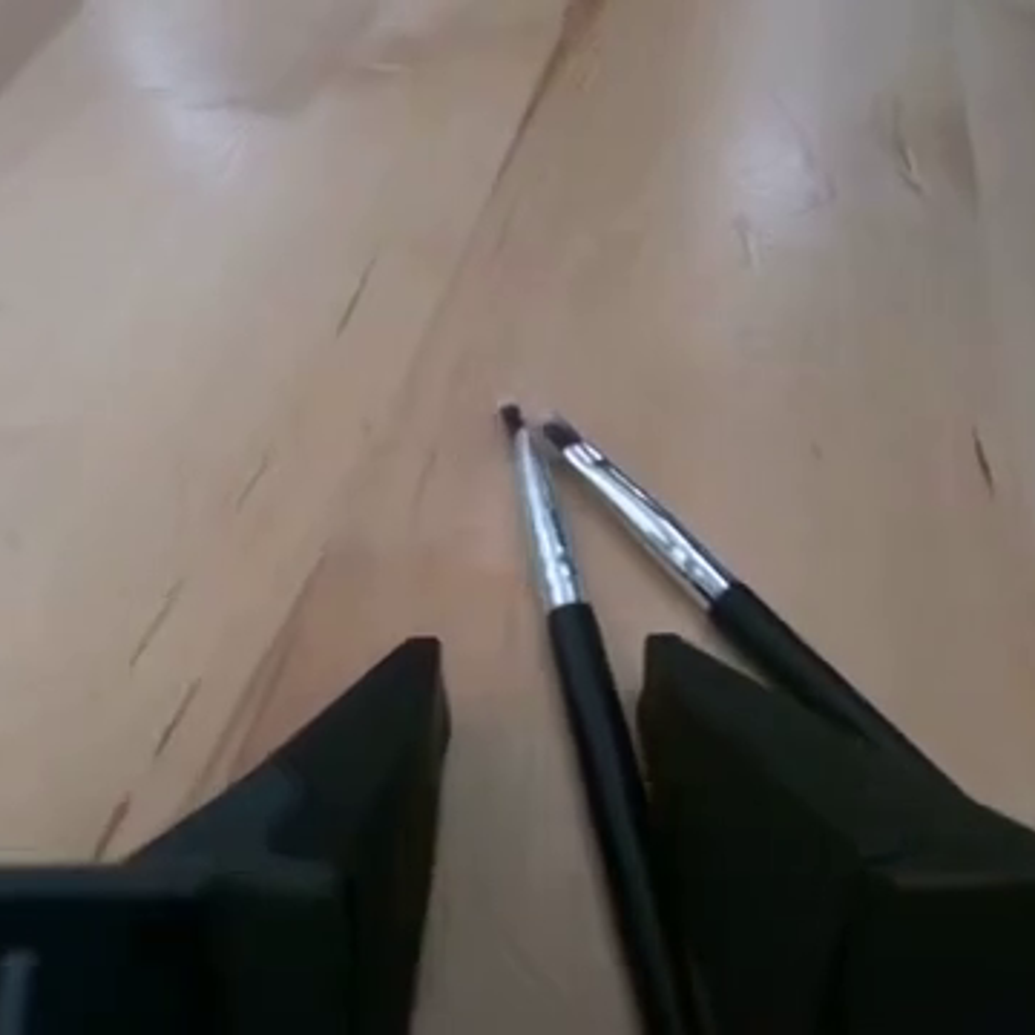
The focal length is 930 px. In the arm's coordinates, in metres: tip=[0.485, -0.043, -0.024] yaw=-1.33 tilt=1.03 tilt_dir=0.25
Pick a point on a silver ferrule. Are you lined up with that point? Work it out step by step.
Silver ferrule: at (556, 573)
Where the gripper would land, going straight down: (545, 689)
Offset right in the picture ≈ 0.000 m
Offset up in the picture ≈ 0.001 m
Picture right, in the arm's axes = (cos(yaw), sin(yaw)) = (cos(-1.33), sin(-1.33)) = (0.238, -0.971)
Picture up, in the arm's axes = (-sin(yaw), cos(yaw)) = (0.971, 0.238)
Move = offset right × picture right + offset up × picture up = 0.000 × (0.238, -0.971) + 0.001 × (0.971, 0.238) = (0.001, 0.000) m
New position = tip + move = (0.485, -0.043) + (0.001, 0.000) = (0.486, -0.043) m
Length of the move = √(0.001² + 0.000²) = 0.001 m
Lined up (within 0.02 m)? 0.001 < 0.02, so yes
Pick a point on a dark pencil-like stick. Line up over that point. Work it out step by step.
Dark pencil-like stick: at (587, 691)
Where the gripper would land, going straight down: (545, 689)
Offset right in the picture ≈ 0.002 m
Offset up in the picture ≈ -0.012 m
Picture right, in the arm's axes = (cos(yaw), sin(yaw)) = (cos(-1.33), sin(-1.33)) = (0.238, -0.971)
Picture up, in the arm's axes = (-sin(yaw), cos(yaw)) = (0.971, 0.238)
Move = offset right × picture right + offset up × picture up = 0.002 × (0.238, -0.971) + (-0.012) × (0.971, 0.238) = (-0.011, -0.005) m
New position = tip + move = (0.485, -0.043) + (-0.011, -0.005) = (0.474, -0.048) m
Length of the move = √((-0.011)² + (-0.005)²) = 0.012 m
Already lined up (within 0.02 m)? 0.012 < 0.02, so yes
